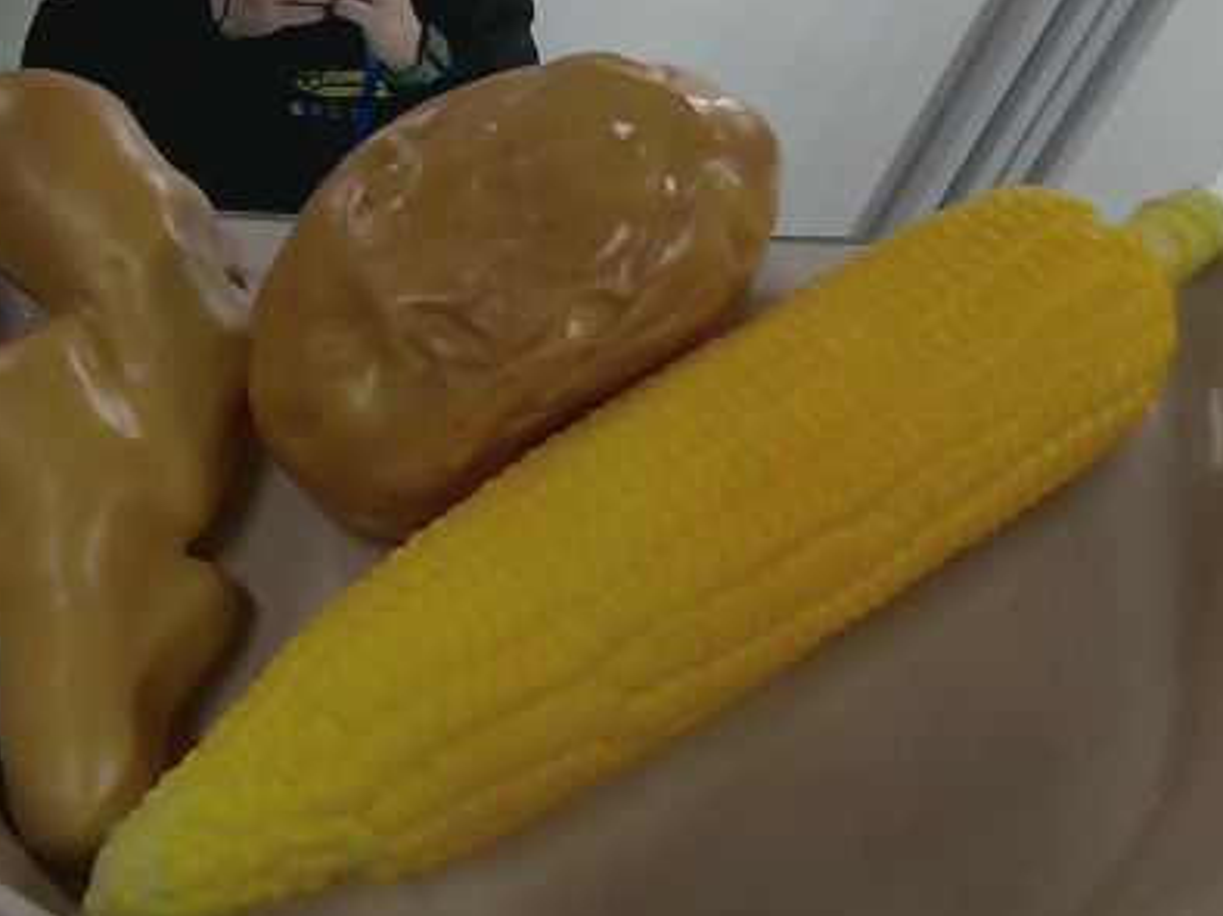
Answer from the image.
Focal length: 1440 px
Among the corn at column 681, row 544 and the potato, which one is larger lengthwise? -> corn
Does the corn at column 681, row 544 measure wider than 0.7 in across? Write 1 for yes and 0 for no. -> 1
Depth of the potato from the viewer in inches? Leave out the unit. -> 7.0
